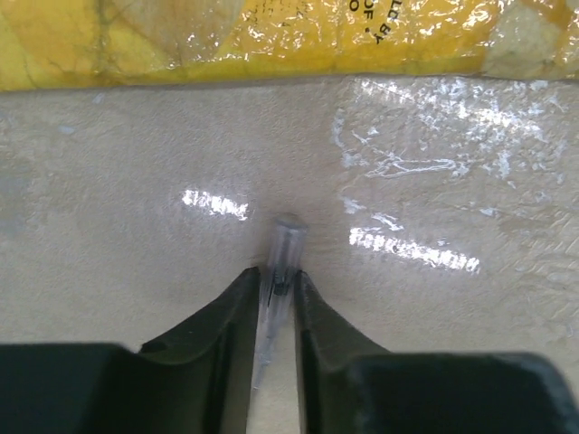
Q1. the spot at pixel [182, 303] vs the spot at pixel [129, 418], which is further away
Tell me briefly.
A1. The spot at pixel [182, 303] lies farther out.

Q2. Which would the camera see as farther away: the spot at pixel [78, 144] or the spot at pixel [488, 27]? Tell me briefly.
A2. The spot at pixel [78, 144] is more distant.

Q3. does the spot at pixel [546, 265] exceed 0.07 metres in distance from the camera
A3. yes

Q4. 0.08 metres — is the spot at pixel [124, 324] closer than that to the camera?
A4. no

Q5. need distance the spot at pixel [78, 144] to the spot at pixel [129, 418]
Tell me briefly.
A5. Just about 0.14 metres.

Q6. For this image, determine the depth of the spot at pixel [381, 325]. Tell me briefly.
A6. I'd estimate 0.16 metres.

